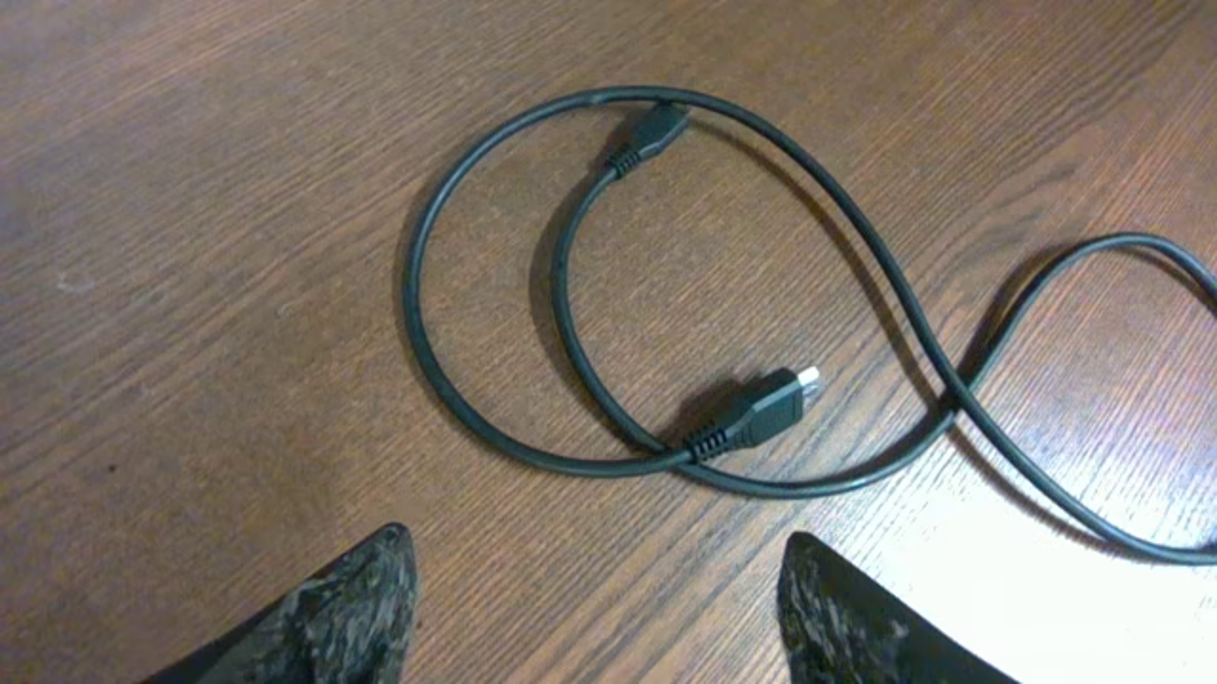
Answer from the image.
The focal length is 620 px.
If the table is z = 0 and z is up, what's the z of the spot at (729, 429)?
Measured up from the table, the spot at (729, 429) is at 0.7 inches.
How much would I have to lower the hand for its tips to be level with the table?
To bring its tips level with the table, the hand must descend 4.0 inches.
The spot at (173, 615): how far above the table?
The spot at (173, 615) is 0.0 inches above the table.
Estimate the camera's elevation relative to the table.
The lens's height over the table is 8.0 inches.
